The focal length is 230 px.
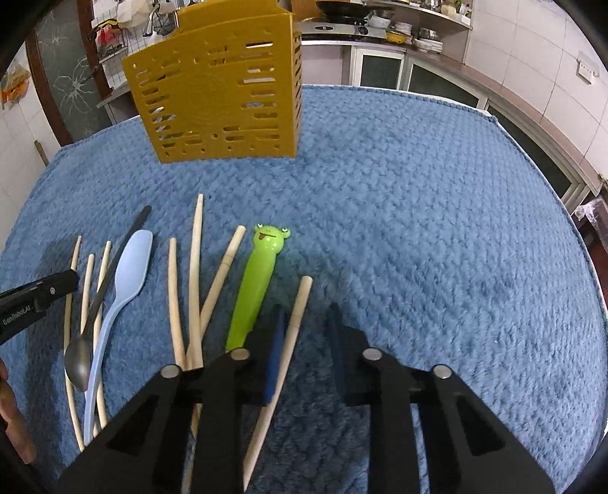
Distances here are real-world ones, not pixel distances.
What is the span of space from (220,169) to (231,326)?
0.142m

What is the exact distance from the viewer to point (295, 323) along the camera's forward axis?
12.0cm

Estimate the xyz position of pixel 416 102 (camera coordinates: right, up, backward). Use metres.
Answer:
(0.183, 0.240, -0.296)

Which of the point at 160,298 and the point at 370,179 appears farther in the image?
the point at 370,179

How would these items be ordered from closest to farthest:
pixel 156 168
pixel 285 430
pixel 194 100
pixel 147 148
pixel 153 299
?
pixel 285 430 < pixel 153 299 < pixel 194 100 < pixel 156 168 < pixel 147 148

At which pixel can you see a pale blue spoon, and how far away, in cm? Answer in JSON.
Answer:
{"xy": [125, 274], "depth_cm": 13.1}

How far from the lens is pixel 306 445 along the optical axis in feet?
0.282

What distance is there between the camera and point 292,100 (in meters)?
0.154

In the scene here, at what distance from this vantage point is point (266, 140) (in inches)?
7.28

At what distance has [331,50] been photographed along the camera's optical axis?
801 millimetres

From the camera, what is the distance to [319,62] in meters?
0.849

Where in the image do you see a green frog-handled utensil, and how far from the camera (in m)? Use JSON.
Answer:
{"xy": [254, 285], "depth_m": 0.126}

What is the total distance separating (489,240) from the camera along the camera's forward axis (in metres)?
0.152

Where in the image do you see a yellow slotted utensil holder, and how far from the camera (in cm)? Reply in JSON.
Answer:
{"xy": [220, 87], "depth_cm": 14.2}

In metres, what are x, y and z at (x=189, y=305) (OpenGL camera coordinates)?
(-0.068, -0.033, -0.123)

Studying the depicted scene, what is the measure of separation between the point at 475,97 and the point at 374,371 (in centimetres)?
106.0

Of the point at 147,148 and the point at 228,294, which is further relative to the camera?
the point at 147,148

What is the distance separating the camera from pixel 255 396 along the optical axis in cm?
6.5

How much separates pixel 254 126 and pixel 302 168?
0.182 feet

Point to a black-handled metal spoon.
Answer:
(77, 360)

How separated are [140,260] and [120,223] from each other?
66mm
